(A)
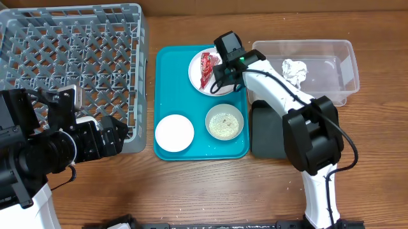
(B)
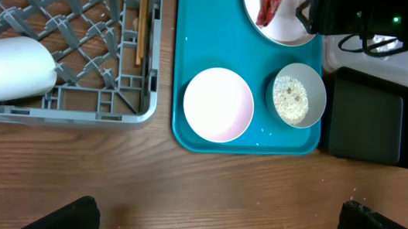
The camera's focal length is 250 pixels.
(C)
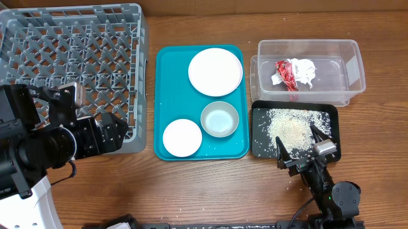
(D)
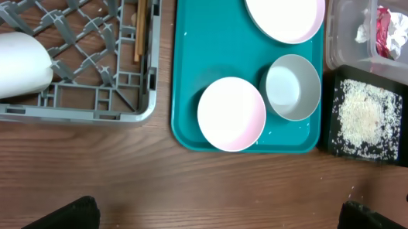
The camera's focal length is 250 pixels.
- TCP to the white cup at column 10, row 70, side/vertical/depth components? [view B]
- Left: 23 centimetres, up: 0 centimetres and forward: 19 centimetres
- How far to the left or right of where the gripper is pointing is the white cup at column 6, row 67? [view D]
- Left: 22 centimetres
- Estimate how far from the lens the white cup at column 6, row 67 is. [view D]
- Around 26 centimetres
